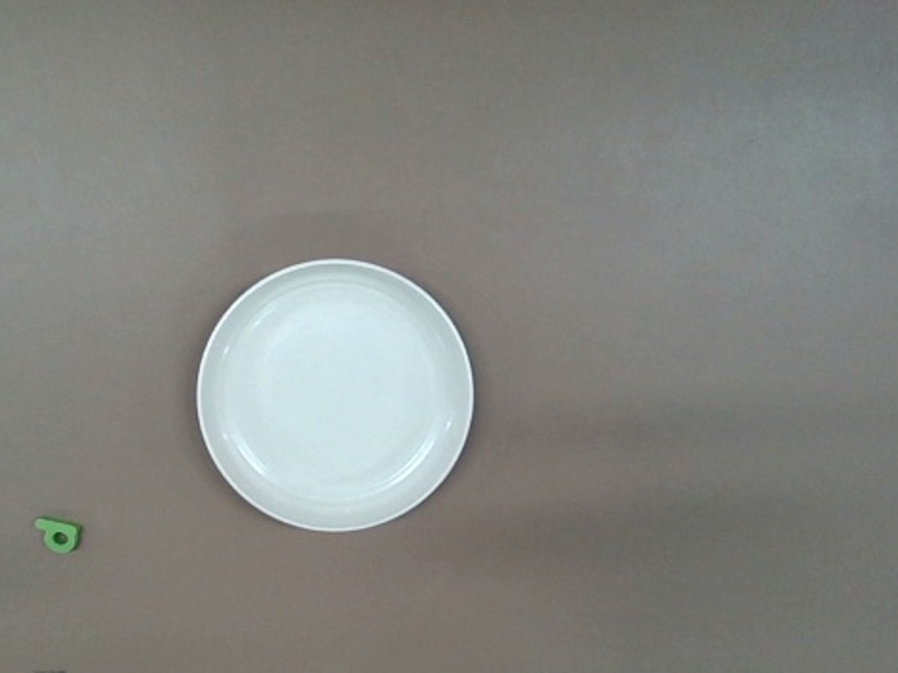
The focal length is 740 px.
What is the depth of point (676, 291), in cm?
54.0
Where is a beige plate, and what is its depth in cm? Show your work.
Location: (333, 396)
Edges: (196, 395), (474, 395)
Size in pixels = 474 − 196 = 278 px
Actual size ≈ 20.0 cm
Distance = focal length × actual size ÷ size in pixels = 740 × 20.0 ÷ 278 = 53.2 cm
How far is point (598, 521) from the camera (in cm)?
57.2
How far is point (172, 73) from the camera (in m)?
0.507
